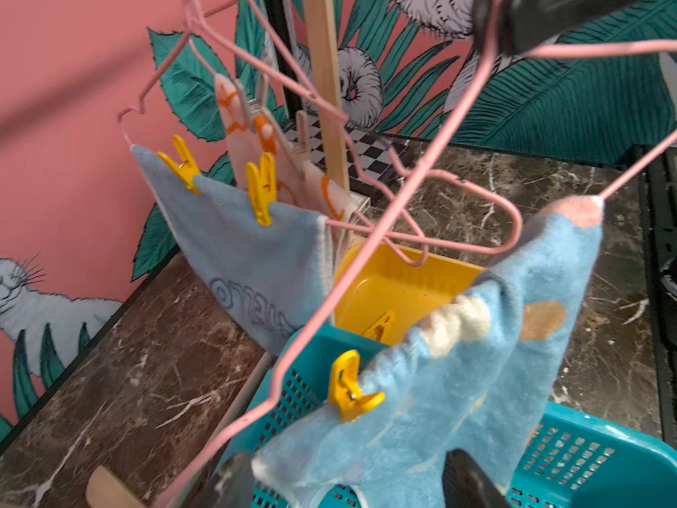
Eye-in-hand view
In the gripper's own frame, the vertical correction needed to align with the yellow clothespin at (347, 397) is 4.1 centimetres down.
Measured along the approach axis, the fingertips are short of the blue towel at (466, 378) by 9.5 centimetres.
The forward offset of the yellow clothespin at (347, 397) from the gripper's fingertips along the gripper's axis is 6.3 centimetres.
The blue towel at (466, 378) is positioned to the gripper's right.
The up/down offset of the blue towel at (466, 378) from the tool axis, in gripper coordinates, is 6.0 centimetres down.
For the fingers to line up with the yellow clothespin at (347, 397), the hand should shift 0.2 centimetres right.
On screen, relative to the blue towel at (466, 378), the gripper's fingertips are lower.
